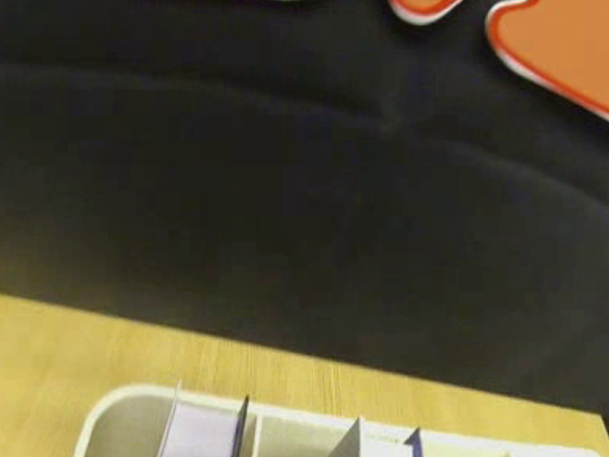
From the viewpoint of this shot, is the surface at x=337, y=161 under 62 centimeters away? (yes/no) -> Yes
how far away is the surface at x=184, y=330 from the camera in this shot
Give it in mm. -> Approx. 509 millimeters
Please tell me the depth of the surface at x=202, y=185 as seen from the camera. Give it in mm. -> Approx. 379 millimeters
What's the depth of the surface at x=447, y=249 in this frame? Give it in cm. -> Approx. 41.8 centimeters
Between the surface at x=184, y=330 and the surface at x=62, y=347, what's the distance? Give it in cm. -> Approx. 13.2 centimeters
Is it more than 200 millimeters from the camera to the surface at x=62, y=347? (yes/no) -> Yes
